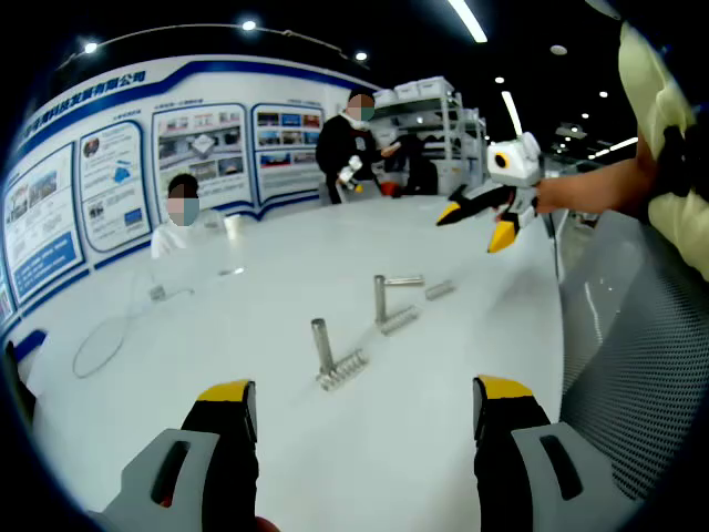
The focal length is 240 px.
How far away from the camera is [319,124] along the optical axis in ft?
7.77

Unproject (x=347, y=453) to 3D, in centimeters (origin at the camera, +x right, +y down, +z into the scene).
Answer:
(-0.9, 12.6, 12.8)

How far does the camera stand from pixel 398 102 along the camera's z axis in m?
2.03

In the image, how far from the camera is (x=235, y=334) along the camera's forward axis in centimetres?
26.3

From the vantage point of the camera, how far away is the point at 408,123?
280.1 cm

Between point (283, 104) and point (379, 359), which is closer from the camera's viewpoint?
point (379, 359)

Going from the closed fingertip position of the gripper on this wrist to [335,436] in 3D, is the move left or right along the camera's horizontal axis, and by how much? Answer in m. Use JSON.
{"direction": "left", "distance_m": 0.022}

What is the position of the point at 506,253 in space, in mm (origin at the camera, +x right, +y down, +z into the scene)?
(336, -44, 462)

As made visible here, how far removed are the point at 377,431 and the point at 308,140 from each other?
2.79 metres

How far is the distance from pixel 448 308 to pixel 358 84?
3.52 meters

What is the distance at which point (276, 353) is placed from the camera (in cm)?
23.2

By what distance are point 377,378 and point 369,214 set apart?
869mm

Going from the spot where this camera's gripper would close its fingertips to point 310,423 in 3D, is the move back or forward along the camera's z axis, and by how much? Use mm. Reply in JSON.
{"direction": "forward", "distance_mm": 37}

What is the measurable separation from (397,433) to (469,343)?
128 mm

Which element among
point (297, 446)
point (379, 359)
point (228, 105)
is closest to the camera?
point (297, 446)

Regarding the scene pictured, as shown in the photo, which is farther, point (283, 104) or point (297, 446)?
point (283, 104)

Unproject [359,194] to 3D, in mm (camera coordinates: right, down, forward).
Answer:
(-3, -545, 1586)

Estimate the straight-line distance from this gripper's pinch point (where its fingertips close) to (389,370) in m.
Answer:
0.10

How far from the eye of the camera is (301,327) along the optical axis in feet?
0.90

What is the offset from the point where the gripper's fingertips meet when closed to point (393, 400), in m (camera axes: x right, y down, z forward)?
(0.024, 0.046, 0.055)

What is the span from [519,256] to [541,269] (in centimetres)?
7.5

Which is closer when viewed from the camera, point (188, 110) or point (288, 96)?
point (188, 110)

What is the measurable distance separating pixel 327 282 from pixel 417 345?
0.20 m

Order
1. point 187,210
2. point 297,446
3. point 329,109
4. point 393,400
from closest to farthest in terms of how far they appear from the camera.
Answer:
point 297,446
point 393,400
point 187,210
point 329,109

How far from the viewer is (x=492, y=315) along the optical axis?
0.26 m

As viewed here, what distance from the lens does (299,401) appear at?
17.4cm

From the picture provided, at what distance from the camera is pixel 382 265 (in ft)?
1.44
